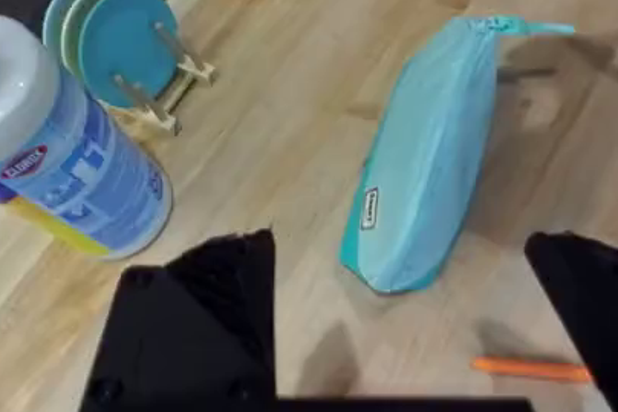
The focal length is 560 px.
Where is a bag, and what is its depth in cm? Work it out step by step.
Position in the image: (433, 152)
Endpoints: (361, 278), (506, 15)
Span in the image = sqrt((506 - 361)^2 + (278 - 15)^2) = 300 px
Physical span: about 22.6 cm
Distance = focal length * physical span / span in the image = 560 * 22.6 / 300 = 42.2 cm
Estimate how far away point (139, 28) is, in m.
0.531
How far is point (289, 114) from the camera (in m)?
0.542
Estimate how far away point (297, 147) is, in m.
0.525
